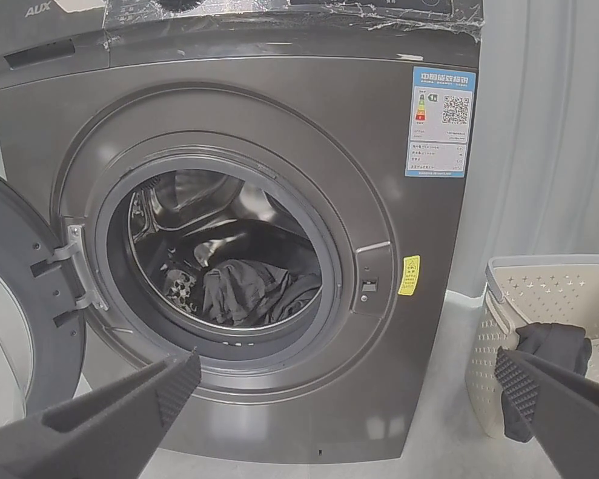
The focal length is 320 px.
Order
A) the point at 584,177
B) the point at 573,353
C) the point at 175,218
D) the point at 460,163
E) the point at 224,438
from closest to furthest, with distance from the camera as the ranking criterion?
the point at 460,163
the point at 573,353
the point at 224,438
the point at 175,218
the point at 584,177

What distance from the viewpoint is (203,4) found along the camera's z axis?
23.9 centimetres

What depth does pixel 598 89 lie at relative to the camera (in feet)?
2.197

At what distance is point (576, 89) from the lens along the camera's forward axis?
706mm

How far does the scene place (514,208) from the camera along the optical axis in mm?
902

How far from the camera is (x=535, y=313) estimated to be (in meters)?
0.670

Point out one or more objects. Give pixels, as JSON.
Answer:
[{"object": "open grey front-loading washing machine", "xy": [33, 134]}]

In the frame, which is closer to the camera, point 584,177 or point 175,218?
point 175,218

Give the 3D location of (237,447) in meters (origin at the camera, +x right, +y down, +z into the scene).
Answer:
(-0.129, 0.410, 0.568)

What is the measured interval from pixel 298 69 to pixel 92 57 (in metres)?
0.225

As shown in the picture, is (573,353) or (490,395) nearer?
(573,353)

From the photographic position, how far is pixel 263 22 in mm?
245

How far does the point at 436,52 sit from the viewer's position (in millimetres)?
246

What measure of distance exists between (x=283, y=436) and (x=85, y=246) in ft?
1.472

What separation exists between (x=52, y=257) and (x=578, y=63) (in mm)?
1372

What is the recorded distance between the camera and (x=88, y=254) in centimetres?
40.3

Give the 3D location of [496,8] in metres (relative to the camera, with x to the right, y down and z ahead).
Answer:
(0.540, -0.638, 0.623)

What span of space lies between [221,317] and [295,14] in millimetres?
488
